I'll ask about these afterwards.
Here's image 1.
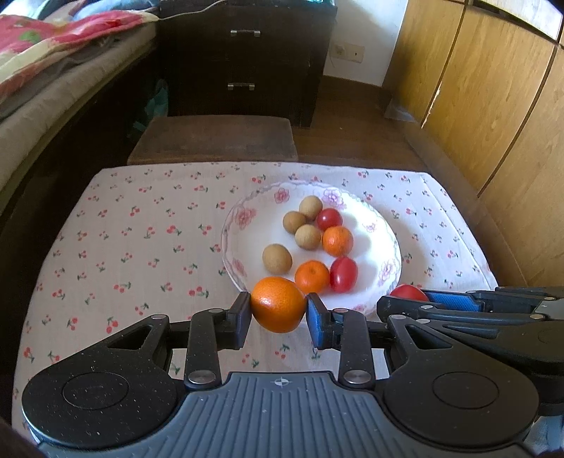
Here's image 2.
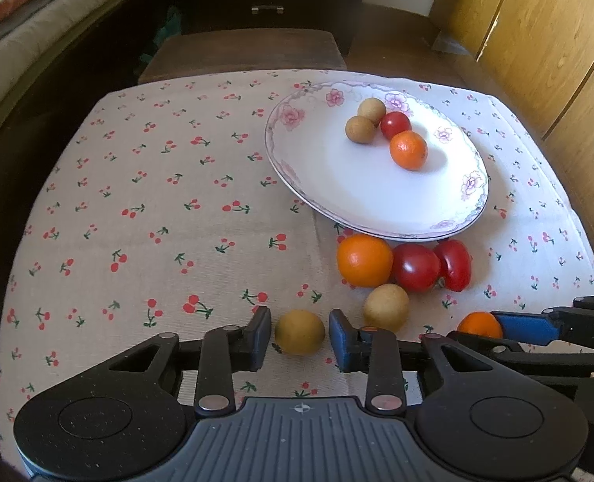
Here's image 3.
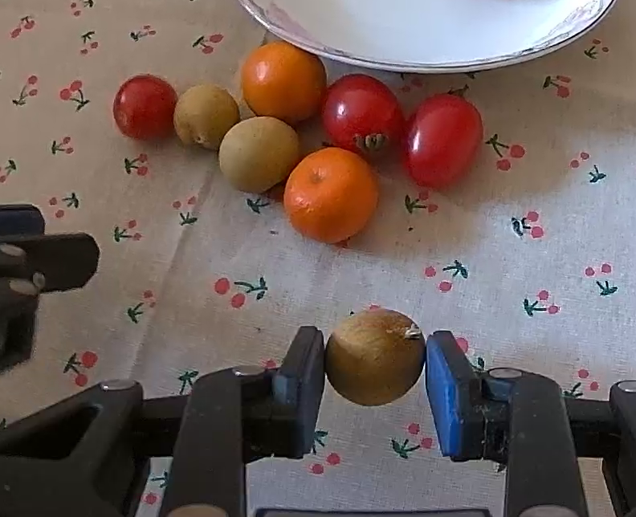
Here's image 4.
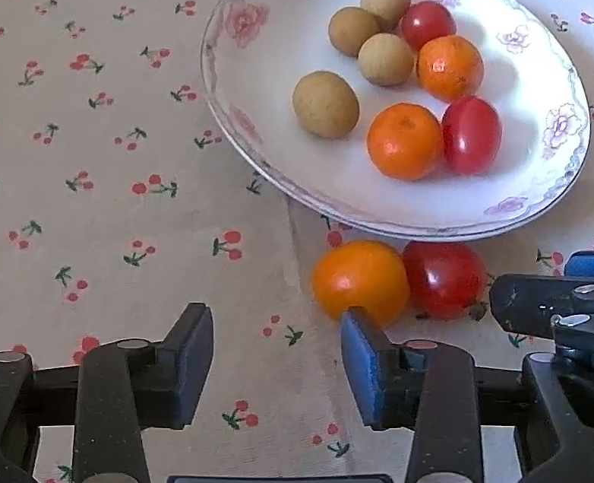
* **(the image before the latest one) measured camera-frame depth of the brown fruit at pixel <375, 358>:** 5.5 inches
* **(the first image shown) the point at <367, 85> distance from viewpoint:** 45.4 inches
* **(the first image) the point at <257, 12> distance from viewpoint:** 22.9 inches
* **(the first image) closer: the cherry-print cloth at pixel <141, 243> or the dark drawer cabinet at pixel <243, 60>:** the cherry-print cloth
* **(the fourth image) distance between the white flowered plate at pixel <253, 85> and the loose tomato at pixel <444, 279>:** 4.8 inches
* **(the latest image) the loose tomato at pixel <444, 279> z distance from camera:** 8.1 inches
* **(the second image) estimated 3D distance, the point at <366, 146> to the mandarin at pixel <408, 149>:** 1.6 inches
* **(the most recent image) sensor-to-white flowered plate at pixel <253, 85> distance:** 9.9 inches
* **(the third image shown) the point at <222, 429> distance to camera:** 3.2 inches
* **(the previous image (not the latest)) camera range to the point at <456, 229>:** 8.5 inches
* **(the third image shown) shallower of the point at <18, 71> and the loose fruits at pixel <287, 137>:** the loose fruits at pixel <287, 137>
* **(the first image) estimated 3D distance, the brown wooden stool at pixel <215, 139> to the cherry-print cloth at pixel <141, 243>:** 8.9 inches
